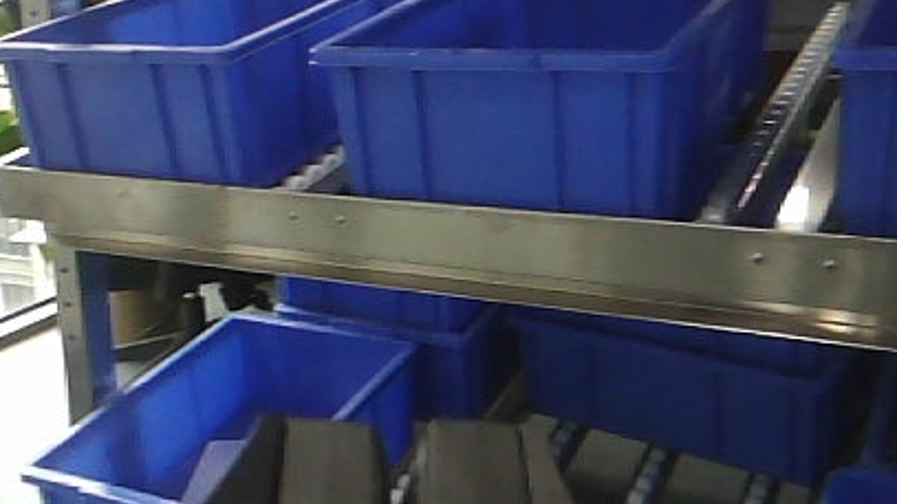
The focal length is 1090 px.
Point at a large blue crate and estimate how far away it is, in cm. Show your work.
Location: (139, 465)
Edges: (45, 502), (412, 346)
Size in pixels = √((412 - 45)² + (502 - 346)²) = 399 px
Actual size ≈ 53.5 cm
Depth = focal length × actual size / size in pixels = 1090 × 53.5 / 399 = 146.2 cm
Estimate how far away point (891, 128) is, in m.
0.85
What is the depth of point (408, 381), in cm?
155.7
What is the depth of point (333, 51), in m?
0.98
